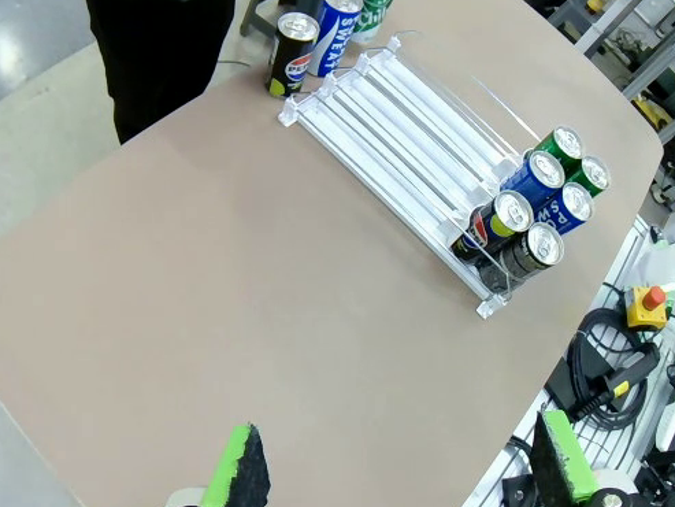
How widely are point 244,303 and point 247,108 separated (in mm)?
267

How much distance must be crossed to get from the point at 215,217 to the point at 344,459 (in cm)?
31.1

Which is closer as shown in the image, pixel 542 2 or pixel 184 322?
pixel 184 322

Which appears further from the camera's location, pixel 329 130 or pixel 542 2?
pixel 542 2

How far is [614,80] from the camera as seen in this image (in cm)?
250.3

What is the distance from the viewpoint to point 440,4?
0.856 meters

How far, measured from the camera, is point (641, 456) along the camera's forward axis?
77.6 centimetres

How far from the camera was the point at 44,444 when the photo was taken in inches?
16.67

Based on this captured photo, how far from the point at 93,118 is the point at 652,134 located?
167.3 centimetres

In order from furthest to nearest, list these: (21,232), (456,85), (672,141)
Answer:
1. (672,141)
2. (456,85)
3. (21,232)

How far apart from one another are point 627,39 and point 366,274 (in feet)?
10.781

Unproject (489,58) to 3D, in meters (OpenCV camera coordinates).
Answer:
(0.273, -0.361, 0.832)

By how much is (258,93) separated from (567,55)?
27.21 inches

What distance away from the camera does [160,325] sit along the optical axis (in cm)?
50.6

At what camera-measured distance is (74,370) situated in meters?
0.462

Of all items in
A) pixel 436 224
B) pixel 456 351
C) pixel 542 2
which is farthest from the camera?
pixel 542 2

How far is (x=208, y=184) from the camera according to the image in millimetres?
583

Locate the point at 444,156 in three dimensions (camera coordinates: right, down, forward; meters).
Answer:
(0.152, -0.140, 0.693)

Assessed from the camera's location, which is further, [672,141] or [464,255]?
[672,141]

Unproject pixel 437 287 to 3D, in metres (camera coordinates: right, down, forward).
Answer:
(0.126, 0.042, 0.616)

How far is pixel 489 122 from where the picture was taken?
0.760 meters

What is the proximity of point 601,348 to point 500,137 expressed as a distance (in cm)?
44.2

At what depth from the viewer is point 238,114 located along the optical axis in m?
0.632
